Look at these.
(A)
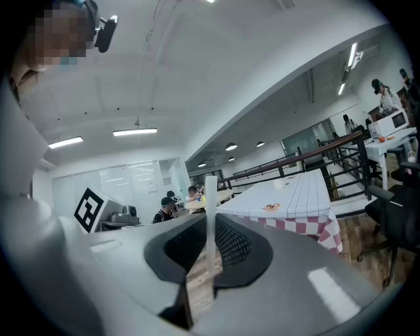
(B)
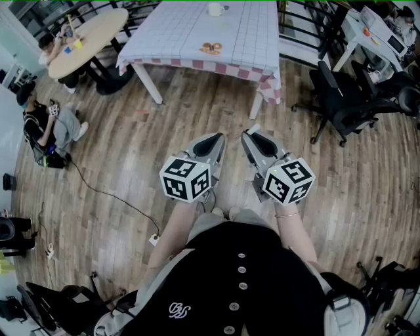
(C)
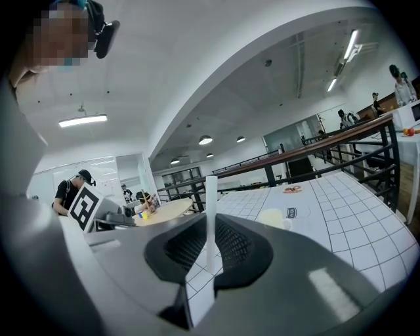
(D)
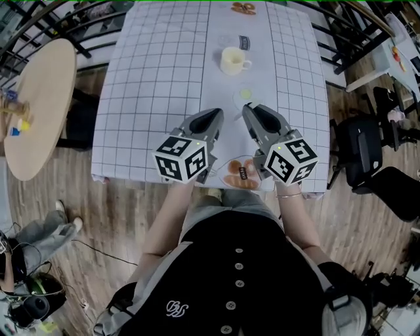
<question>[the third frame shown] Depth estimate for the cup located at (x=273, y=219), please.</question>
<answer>0.27 meters</answer>
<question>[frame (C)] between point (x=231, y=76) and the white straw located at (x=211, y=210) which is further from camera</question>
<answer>point (x=231, y=76)</answer>
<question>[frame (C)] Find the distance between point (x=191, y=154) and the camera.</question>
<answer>5.76 meters</answer>
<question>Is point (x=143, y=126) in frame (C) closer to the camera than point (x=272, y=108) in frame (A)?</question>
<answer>yes</answer>
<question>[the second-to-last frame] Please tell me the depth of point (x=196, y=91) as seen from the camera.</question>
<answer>1.15 meters</answer>
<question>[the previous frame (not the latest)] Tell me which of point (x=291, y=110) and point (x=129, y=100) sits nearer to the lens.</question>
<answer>point (x=129, y=100)</answer>
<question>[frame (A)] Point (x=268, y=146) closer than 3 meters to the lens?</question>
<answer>no</answer>
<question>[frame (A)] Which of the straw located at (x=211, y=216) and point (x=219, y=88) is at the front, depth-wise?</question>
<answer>the straw located at (x=211, y=216)</answer>
